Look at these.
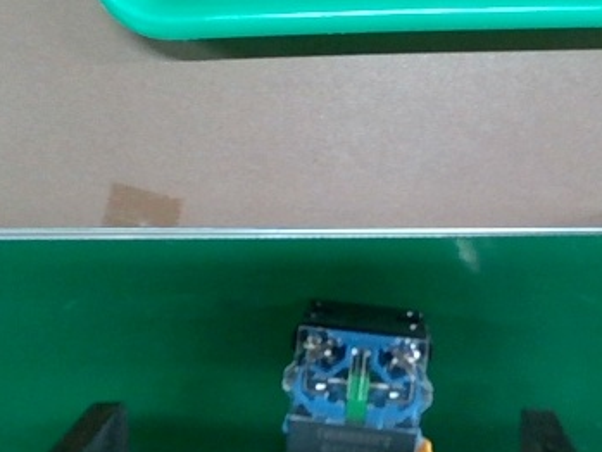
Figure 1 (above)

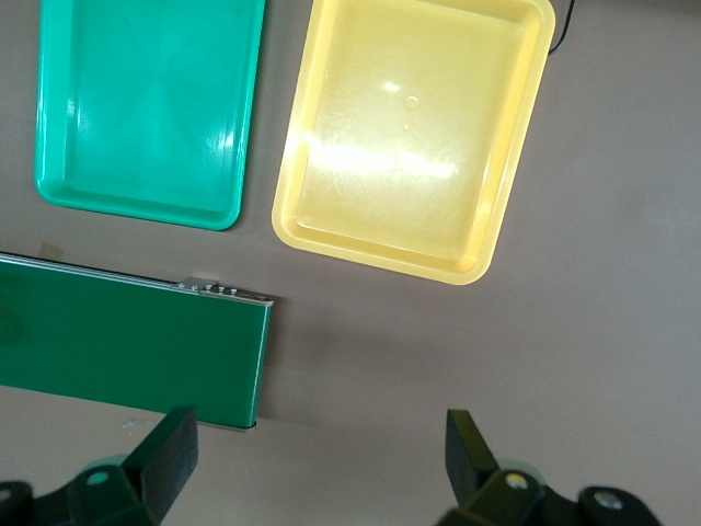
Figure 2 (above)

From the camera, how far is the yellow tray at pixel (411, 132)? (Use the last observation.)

50.7 centimetres.

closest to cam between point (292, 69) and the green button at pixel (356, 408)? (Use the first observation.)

The green button at pixel (356, 408).

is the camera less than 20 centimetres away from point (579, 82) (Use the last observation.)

No.

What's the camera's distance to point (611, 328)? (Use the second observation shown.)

53.5 centimetres.

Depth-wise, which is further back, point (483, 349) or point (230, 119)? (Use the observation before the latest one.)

Point (230, 119).

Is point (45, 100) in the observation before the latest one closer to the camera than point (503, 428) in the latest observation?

Yes.

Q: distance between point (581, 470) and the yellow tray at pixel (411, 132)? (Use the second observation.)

49.9 centimetres.

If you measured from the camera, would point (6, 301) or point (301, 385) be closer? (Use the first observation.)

Point (301, 385).

